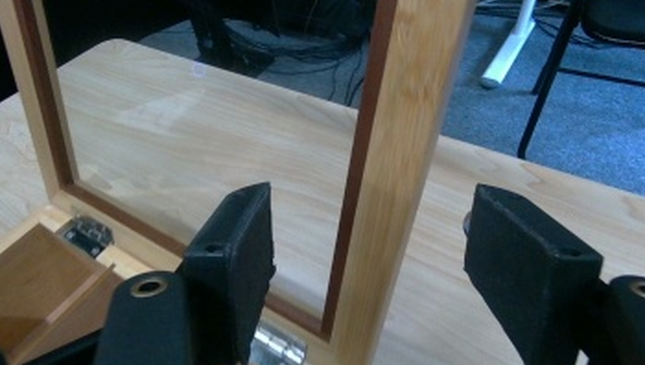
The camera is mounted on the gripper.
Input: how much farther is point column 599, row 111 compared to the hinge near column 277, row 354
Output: About 1077 mm
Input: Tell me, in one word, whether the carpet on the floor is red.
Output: Blue.
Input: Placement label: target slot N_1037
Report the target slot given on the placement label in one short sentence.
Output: The target slot is N_1037.
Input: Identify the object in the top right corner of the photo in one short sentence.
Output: It is a black chair, only partly in view.
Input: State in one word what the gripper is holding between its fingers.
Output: Nothing.
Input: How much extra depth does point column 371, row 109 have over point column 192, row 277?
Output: About 55 mm
